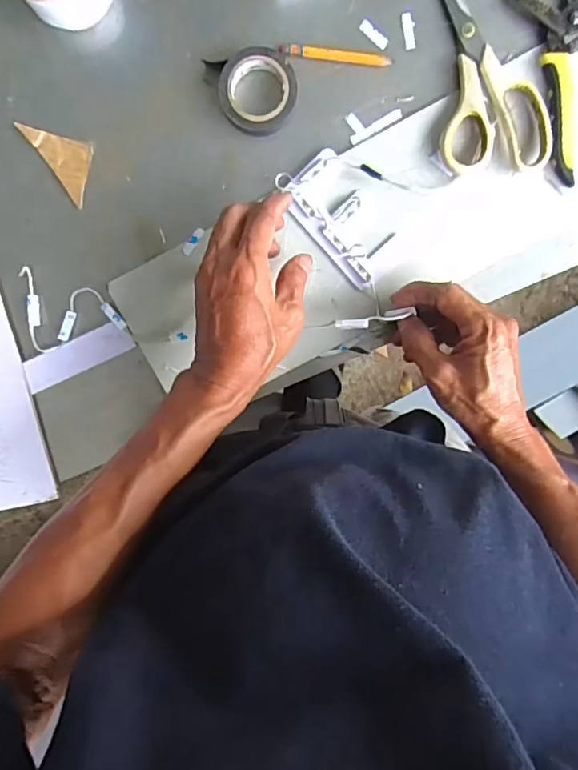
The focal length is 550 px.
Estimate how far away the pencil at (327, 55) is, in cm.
43.7
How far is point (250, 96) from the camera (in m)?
0.43
